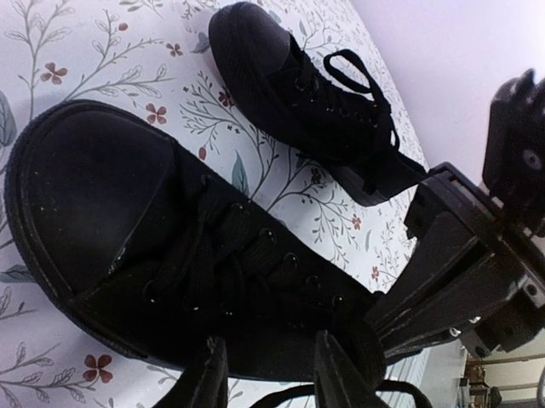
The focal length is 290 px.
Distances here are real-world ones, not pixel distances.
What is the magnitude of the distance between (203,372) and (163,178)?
0.211ft

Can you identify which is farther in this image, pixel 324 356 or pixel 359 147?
pixel 359 147

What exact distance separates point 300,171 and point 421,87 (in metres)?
0.572

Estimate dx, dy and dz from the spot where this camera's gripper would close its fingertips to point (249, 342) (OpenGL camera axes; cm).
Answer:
(-0.9, -0.8, -1.9)

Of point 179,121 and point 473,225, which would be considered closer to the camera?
point 473,225

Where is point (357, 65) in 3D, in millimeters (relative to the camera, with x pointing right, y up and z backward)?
(73, 113, -219)

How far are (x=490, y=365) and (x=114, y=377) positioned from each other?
17.465 feet

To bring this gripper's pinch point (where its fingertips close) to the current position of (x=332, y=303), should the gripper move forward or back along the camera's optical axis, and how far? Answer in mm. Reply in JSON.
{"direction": "forward", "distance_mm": 35}

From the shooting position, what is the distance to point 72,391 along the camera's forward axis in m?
0.084

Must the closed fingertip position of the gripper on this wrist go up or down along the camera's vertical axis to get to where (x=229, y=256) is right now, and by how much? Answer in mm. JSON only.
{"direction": "up", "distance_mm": 31}

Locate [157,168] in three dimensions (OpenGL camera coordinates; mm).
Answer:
(-39, 11, -96)

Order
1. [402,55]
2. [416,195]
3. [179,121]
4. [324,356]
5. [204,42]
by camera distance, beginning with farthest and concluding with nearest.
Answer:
[402,55]
[204,42]
[179,121]
[416,195]
[324,356]

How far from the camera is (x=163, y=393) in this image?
11.2cm

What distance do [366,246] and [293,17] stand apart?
11.18 inches

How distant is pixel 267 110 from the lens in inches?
7.38

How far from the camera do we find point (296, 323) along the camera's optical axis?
120 mm

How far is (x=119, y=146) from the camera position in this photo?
88 mm

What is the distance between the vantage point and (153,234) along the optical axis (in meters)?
0.091

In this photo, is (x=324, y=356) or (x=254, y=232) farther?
(x=254, y=232)

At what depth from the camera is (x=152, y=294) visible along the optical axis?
0.089 meters

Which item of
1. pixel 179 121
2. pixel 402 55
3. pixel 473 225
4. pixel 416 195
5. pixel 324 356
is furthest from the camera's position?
pixel 402 55

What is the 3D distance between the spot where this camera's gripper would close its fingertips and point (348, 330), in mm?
29

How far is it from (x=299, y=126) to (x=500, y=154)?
0.145 metres

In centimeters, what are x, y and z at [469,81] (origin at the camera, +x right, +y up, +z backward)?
(47.3, 28.2, -53.7)

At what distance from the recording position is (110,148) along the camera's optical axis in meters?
0.085

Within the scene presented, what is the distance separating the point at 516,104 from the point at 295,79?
14.9 centimetres

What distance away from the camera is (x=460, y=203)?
4.51 inches
